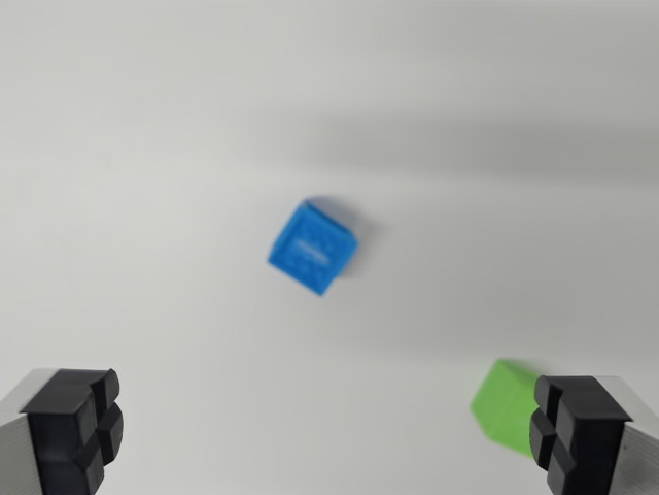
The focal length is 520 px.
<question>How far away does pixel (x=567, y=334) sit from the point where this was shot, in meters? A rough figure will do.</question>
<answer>0.48 meters</answer>
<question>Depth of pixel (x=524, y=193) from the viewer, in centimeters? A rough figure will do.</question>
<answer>46 centimeters</answer>
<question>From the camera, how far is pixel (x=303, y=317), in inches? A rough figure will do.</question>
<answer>19 inches</answer>
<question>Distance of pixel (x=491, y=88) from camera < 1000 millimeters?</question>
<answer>Yes</answer>
